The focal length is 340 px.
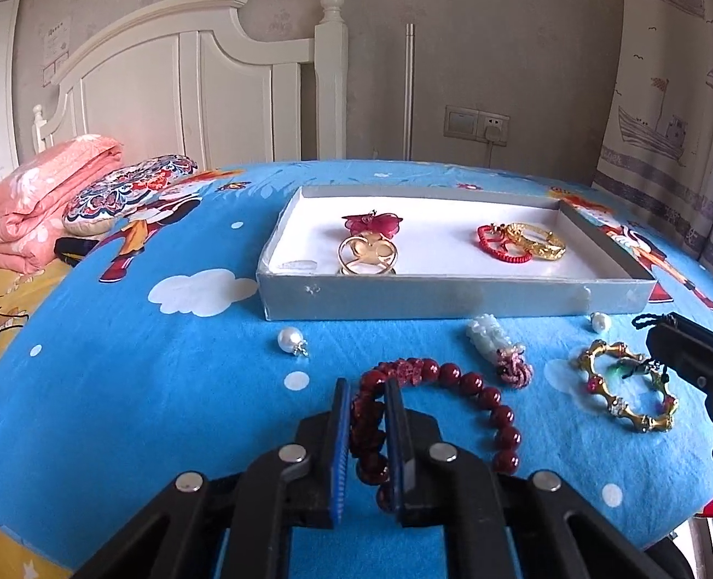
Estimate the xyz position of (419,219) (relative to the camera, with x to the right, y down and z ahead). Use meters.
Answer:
(0.060, -0.068, 0.319)

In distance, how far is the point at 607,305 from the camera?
0.197 m

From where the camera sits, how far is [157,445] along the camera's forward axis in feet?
0.406

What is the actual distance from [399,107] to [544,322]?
787 mm

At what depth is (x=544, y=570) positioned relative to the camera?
0.038 meters

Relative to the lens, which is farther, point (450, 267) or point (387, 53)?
point (387, 53)

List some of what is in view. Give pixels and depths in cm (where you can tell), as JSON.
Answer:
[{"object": "gold jewelled bangle", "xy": [627, 390]}, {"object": "pink knot", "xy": [496, 346], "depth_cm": 16.6}, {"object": "curtain", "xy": [698, 111]}, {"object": "folded pink quilt", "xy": [41, 204]}, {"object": "red cord bracelet", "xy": [501, 242]}, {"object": "patterned pillow", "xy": [123, 193], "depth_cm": 56.8}]

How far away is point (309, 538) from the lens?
9.7cm

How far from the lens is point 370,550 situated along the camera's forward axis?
0.093 meters

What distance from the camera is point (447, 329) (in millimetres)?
193

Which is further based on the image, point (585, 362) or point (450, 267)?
point (450, 267)

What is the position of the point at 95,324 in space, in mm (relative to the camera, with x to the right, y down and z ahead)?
(-193, 23, 194)

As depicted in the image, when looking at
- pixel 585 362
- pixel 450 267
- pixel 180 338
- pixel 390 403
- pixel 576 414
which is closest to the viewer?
pixel 390 403

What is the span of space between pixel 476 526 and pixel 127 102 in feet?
4.393

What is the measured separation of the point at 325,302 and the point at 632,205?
2.180ft

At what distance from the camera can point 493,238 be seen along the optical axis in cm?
29.1

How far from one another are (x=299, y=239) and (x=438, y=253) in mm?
115

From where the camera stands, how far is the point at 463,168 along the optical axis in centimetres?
54.8
